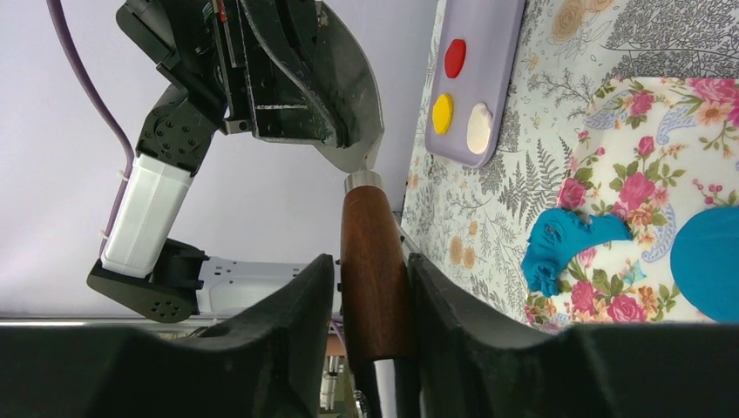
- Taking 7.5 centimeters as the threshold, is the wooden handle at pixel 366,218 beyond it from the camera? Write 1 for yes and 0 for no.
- 1
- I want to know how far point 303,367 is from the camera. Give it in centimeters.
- About 8.6 centimeters.
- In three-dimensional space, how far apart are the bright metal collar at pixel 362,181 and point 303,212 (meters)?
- 0.687 meters or so.
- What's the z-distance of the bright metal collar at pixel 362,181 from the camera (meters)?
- About 0.168 meters from the camera.
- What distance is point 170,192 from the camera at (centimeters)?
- Point 170,192 sits about 38.7 centimeters away.
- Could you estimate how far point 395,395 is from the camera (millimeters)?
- Estimated at 106 millimeters.
